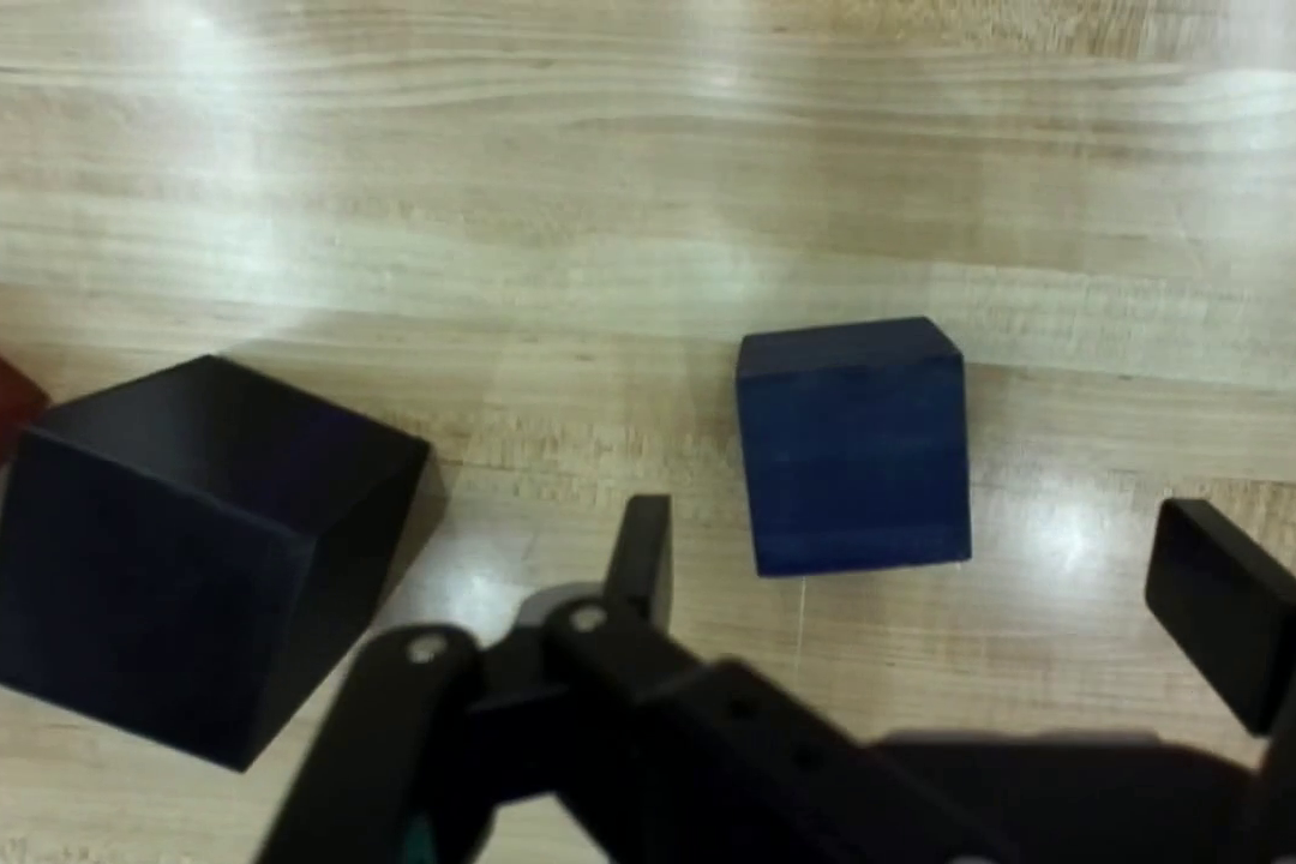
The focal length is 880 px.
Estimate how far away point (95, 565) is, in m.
0.192
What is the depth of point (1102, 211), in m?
0.229
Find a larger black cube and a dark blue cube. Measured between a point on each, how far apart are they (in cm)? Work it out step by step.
Larger black cube: at (162, 577), depth ≈ 19.2 cm
Dark blue cube: at (856, 463), depth ≈ 19.8 cm
Gap in the image plane ≈ 15.4 cm
Depth gap = 19.8 − 19.2 = 0.6 cm
Distance = √(gap in the image plane² + depth gap²) = √(15.4² + 0.6²) = 15.4 cm
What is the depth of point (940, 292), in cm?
23.7
